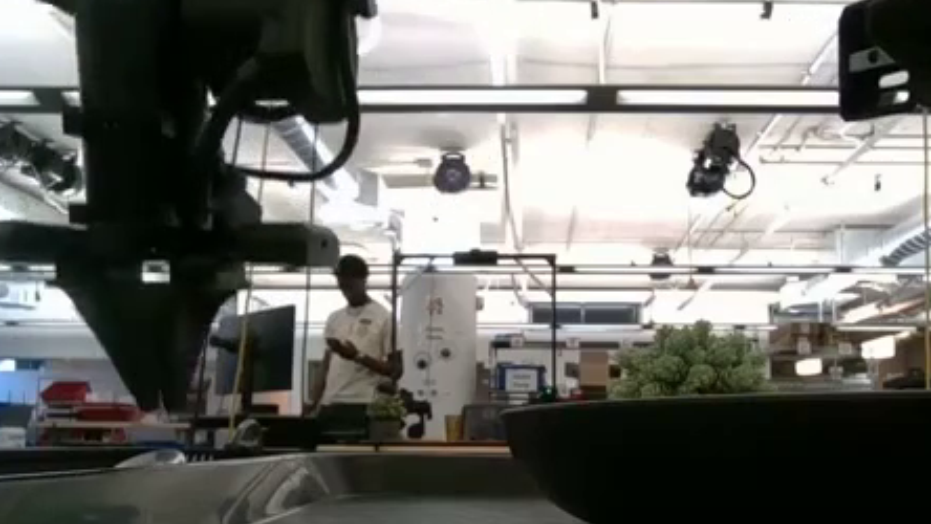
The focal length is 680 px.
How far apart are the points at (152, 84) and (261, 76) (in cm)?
5.3
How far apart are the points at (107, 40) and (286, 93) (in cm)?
8.1
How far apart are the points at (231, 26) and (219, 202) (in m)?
0.101
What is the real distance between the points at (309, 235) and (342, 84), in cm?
7.7
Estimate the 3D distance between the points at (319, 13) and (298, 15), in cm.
1.4
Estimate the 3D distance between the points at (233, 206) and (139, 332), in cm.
8.3
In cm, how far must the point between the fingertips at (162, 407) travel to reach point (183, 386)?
1.7
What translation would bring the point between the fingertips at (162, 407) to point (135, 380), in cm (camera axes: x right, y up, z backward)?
-0.7, 1.5, 1.3
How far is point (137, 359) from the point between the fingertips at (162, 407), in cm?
2.8
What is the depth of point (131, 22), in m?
0.313
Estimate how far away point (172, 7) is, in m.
0.322
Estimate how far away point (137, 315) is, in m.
0.357
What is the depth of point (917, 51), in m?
0.250
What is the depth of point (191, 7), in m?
0.303
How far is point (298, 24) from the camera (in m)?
0.295
